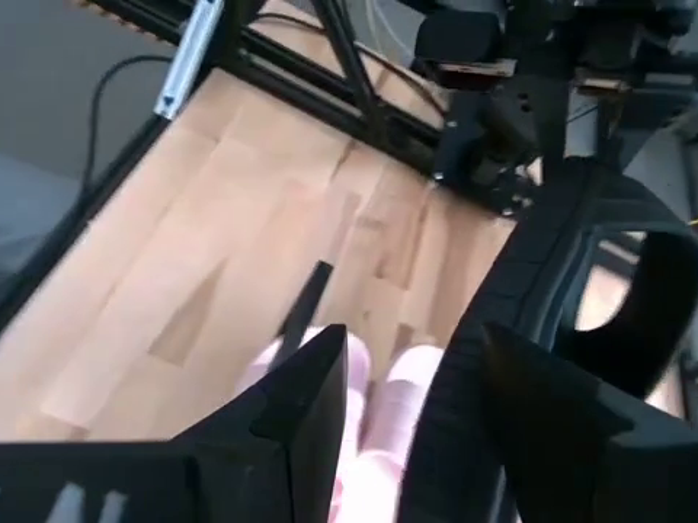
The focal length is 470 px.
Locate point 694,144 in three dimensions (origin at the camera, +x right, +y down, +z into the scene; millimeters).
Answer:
(2286, -776, 2974)

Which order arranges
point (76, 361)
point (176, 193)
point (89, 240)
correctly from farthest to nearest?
point (176, 193) → point (89, 240) → point (76, 361)

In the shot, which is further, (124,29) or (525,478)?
(124,29)

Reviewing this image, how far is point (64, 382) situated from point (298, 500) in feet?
1.29

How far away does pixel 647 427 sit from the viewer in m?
0.06

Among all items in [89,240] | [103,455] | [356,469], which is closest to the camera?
[103,455]

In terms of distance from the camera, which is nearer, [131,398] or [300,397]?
[300,397]

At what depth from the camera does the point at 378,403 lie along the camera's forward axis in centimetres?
38.1

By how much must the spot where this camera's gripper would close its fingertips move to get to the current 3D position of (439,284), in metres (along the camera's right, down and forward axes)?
(0.093, 0.008, 0.454)

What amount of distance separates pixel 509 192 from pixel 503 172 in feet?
0.10

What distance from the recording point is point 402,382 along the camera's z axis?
0.39 m

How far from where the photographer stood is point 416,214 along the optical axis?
60.2 cm

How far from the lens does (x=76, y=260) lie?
1.417 ft

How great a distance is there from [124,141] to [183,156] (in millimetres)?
59

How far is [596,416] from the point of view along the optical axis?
6.2cm

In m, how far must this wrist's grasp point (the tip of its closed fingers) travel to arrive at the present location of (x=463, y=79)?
0.19

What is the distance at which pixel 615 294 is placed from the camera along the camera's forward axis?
66.6cm

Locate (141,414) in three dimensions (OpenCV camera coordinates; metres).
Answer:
(-0.169, 0.126, 0.393)

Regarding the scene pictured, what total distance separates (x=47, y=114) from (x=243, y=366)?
0.33 meters

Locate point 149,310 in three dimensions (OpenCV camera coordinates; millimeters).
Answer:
(-179, 44, 434)

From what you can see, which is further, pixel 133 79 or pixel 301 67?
pixel 301 67

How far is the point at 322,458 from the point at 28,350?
40.1 centimetres

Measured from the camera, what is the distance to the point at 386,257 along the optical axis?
1.813 feet

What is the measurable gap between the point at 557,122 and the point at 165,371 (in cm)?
36.0

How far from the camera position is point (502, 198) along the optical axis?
64.0 centimetres

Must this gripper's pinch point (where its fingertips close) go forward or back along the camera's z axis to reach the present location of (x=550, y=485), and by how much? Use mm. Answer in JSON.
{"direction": "back", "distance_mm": 37}

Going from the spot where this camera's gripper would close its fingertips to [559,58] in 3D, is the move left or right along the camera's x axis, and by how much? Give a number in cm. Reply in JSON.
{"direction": "right", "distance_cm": 9.0}
